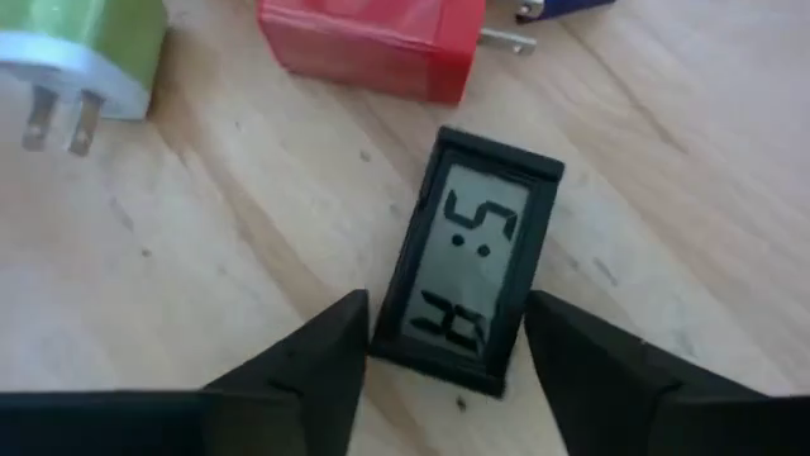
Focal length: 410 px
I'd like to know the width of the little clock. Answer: Just about 3.3 cm.
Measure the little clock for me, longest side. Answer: 5.9 cm end to end.
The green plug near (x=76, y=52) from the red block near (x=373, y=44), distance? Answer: Approximately 7.1 cm.
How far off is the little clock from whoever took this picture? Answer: The depth is 10.4 cm.
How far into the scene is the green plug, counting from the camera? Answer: Roughly 9.7 cm from the viewpoint.
